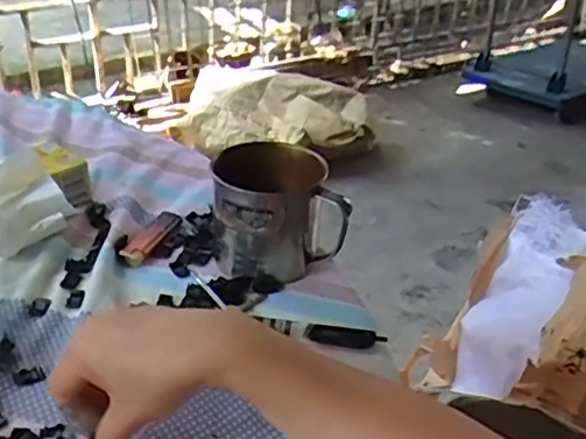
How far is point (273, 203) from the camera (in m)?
0.521
